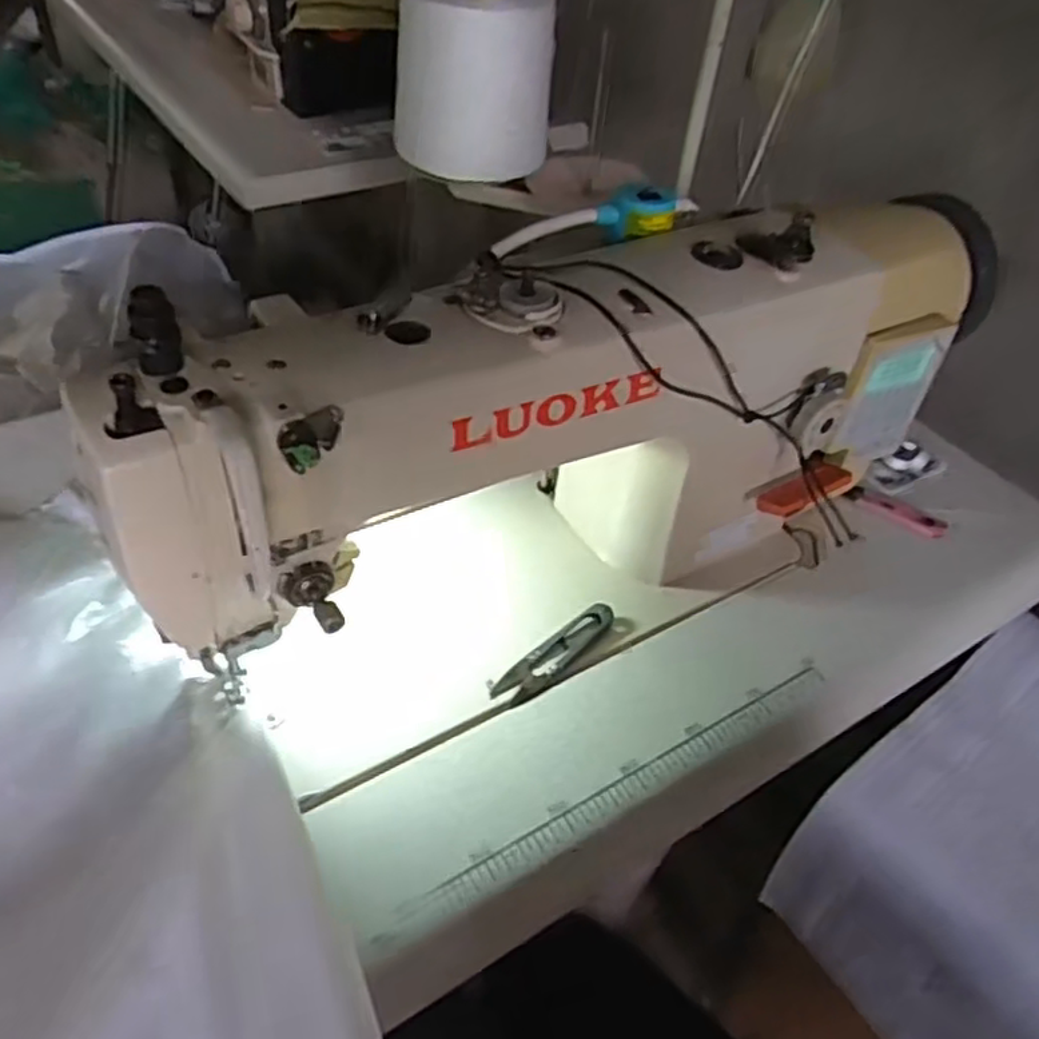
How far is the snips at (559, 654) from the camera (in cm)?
54.3
